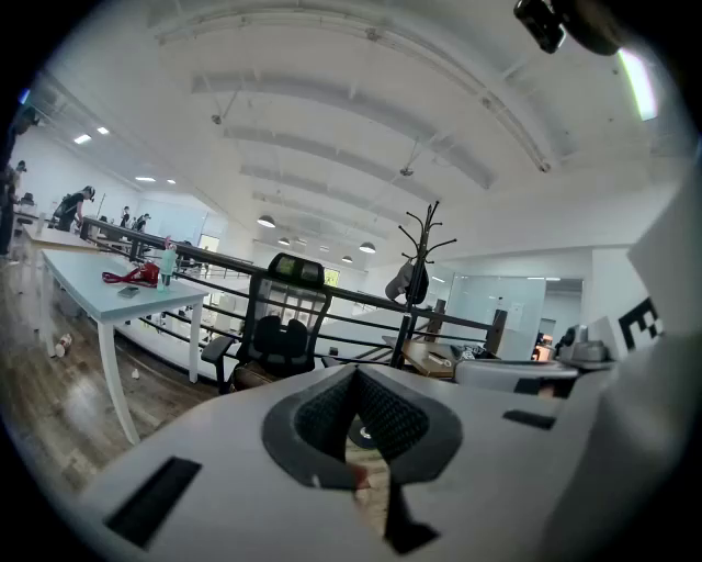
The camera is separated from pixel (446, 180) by 268.6 cm.
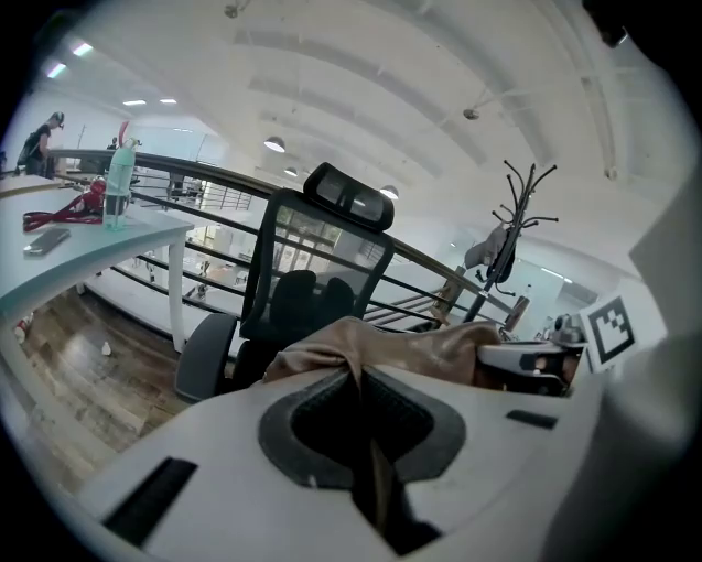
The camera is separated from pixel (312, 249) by 57.1 cm.
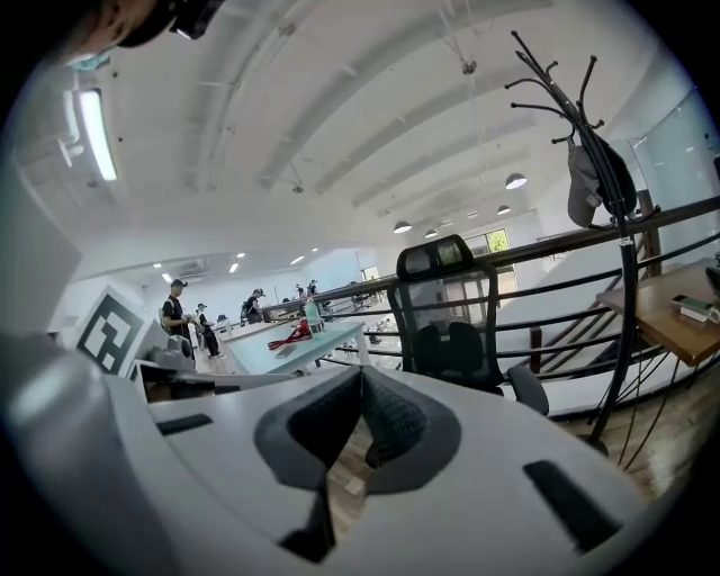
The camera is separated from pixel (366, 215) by 535.5 cm.
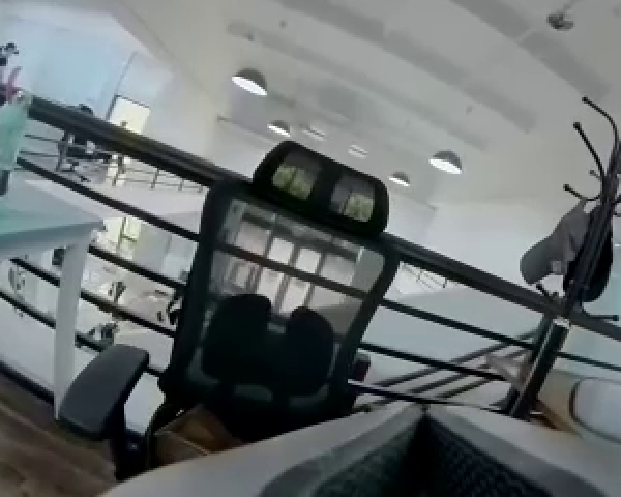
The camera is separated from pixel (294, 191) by 80.4 cm.
